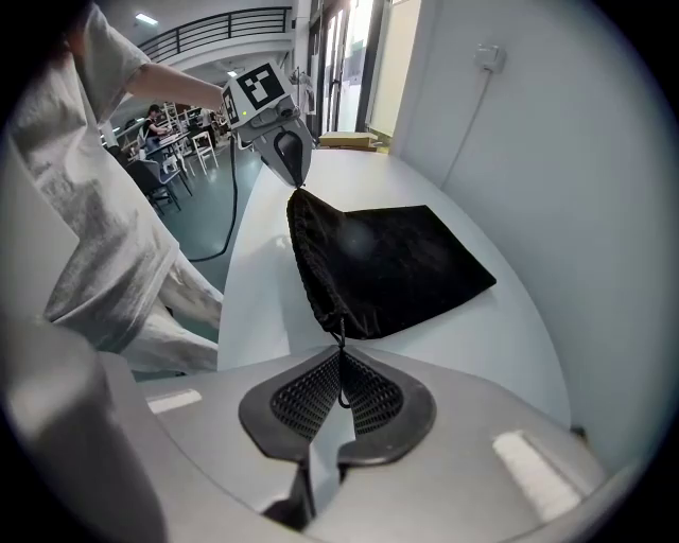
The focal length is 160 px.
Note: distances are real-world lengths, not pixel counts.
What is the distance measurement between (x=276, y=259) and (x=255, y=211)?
156mm

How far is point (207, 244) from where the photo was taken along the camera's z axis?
1.310 m

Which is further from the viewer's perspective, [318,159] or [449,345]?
[318,159]

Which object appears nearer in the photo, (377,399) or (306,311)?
(377,399)

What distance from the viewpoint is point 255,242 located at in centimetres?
26.9

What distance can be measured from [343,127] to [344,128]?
4.5cm

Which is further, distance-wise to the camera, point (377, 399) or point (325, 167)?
point (325, 167)

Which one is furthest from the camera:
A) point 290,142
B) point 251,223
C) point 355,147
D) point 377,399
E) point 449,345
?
point 355,147

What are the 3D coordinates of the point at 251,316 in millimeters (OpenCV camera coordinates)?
(-117, 70, 192)

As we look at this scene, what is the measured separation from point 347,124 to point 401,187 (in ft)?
6.413

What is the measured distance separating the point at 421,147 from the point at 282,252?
0.775 meters

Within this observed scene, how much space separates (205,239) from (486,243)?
205.6 centimetres

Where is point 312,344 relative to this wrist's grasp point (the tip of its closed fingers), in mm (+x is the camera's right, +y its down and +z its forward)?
(-26, 44, 74)

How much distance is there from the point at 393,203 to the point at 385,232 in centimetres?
13.8

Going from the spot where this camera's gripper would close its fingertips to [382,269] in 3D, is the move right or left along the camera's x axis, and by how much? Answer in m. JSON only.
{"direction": "right", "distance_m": 0.074}

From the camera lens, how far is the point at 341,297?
0.212 meters

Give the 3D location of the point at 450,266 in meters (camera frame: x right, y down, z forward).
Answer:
(0.205, 0.004, 0.262)

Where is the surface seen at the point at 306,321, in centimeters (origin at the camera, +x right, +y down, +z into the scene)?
(-4.3, 7.4, 19.7)

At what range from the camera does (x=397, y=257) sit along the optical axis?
10.43 inches

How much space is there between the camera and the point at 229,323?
0.182 meters

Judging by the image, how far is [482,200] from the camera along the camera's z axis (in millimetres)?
424

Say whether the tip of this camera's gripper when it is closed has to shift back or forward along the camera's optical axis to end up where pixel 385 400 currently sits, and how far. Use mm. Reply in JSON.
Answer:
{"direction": "back", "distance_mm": 49}

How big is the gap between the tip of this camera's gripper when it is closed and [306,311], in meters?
0.106

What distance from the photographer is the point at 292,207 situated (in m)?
0.227

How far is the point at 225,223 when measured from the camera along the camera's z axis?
1.496 meters

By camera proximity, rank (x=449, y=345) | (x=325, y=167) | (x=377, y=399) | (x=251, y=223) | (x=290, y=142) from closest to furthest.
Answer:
(x=377, y=399) < (x=449, y=345) < (x=290, y=142) < (x=251, y=223) < (x=325, y=167)

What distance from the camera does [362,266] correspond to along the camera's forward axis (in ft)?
0.807
